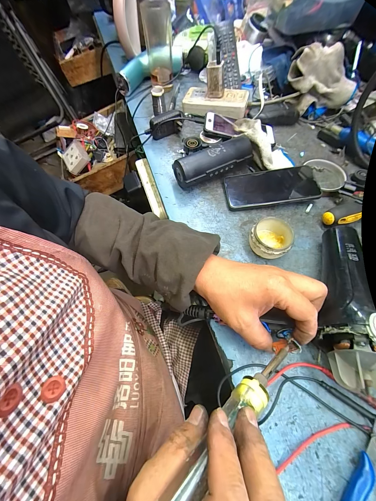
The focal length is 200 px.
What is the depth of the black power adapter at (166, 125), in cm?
45.5
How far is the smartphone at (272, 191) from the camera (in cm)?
37.4
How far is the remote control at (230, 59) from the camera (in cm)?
49.9
